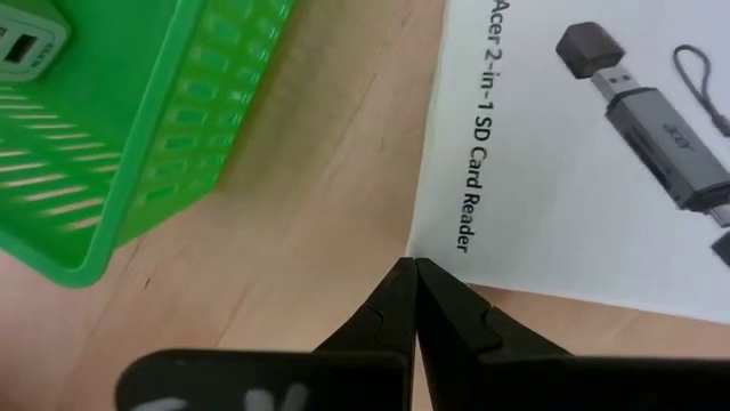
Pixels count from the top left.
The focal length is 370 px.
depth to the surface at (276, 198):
4.8 in
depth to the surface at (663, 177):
3.6 in
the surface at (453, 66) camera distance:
4.0 in
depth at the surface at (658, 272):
3.7 in
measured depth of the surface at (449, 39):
4.0 in
